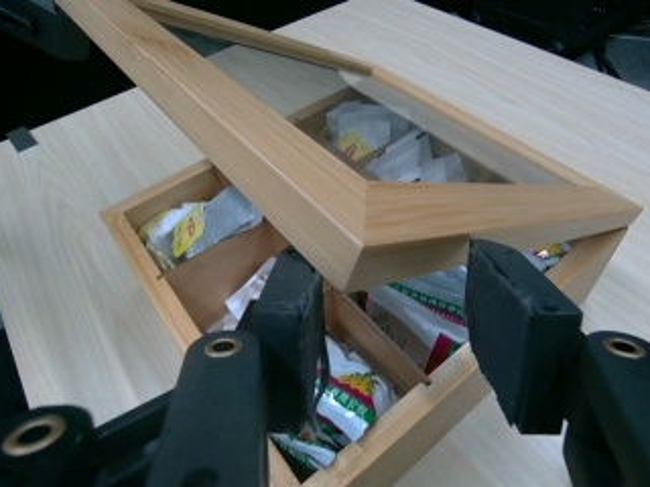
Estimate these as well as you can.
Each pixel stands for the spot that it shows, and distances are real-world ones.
direct distance pixel (x=583, y=159)–pixel (x=504, y=348) - 37.8cm
direct distance pixel (x=429, y=396)–pixel (x=596, y=244) - 12.8cm
direct distance pixel (x=242, y=238)–pixel (x=267, y=260) - 3.0cm
depth reading for pixel (x=429, y=396) - 19.0cm
pixel (x=267, y=260) vs pixel (x=583, y=159) farther - Pixel (x=583, y=159)
